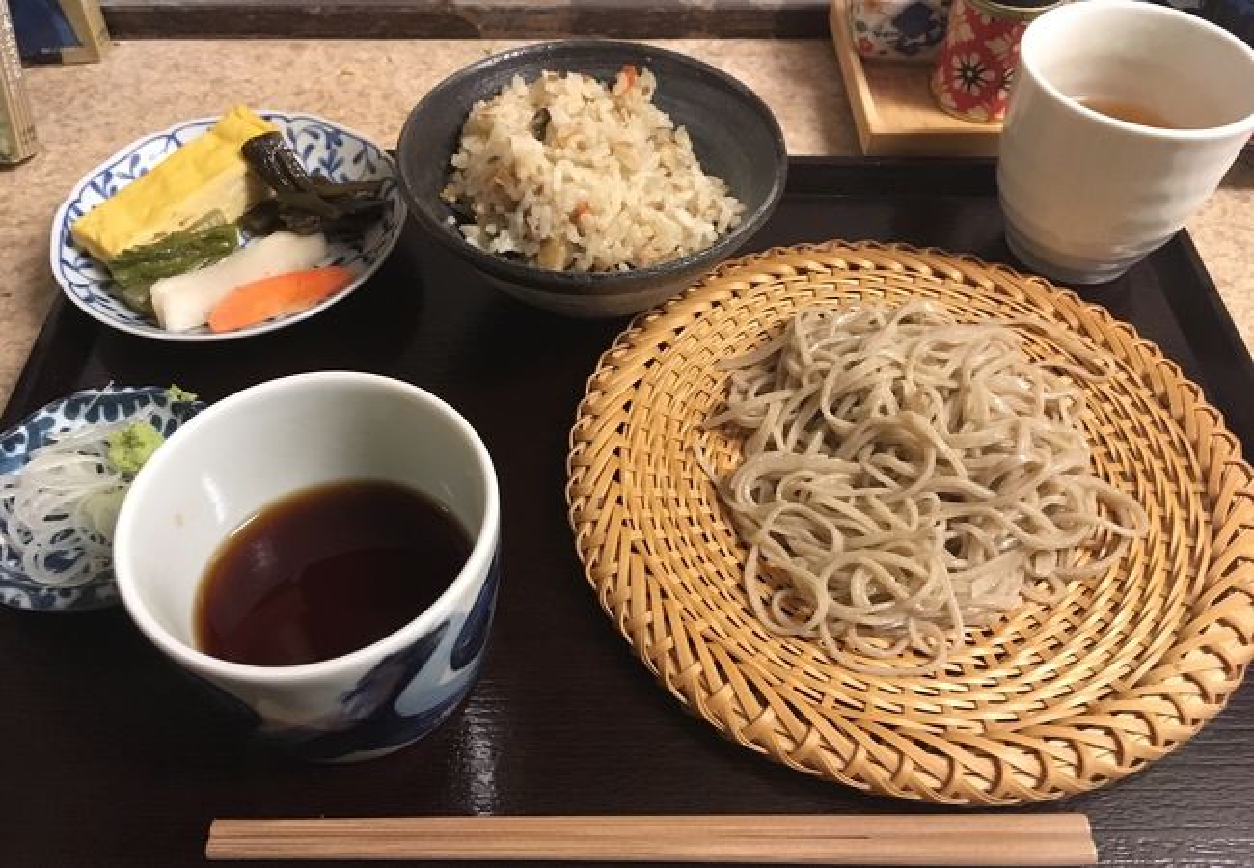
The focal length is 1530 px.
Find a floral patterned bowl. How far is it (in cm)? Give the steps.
Location: (151, 149)
Opposite edges: (51, 253), (394, 176)
Size in the image = √((394 - 51)² + (253 - 176)²) = 352 px
True size ≈ 11.9 cm
Depth = focal length × true size / size in the image = 1530 × 11.9 / 352 = 51.7 cm
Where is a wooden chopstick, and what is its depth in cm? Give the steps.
Location: (676, 838)
Opposite edges: (213, 838), (1092, 845)
Size in the image = √((1092 - 213)² + (845 - 838)²) = 879 px
True size ≈ 21.3 cm
Depth = focal length × true size / size in the image = 1530 × 21.3 / 879 = 37.1 cm
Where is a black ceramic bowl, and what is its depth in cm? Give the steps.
Location: (680, 95)
Opposite edges: (402, 172), (784, 161)
Size in the image = √((784 - 402)² + (172 - 161)²) = 382 px
True size ≈ 12.5 cm
Depth = focal length × true size / size in the image = 1530 × 12.5 / 382 = 50.1 cm
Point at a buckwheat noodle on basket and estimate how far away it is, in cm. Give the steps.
Location: (911, 481)
Opposite edges: (699, 458), (1139, 504)
Size in the image = √((1139 - 699)² + (504 - 458)²) = 442 px
True size ≈ 12.5 cm
Depth = focal length × true size / size in the image = 1530 × 12.5 / 442 = 43.3 cm
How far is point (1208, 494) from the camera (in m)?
0.433
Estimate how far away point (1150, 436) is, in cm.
45.0
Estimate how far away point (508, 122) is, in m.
0.486
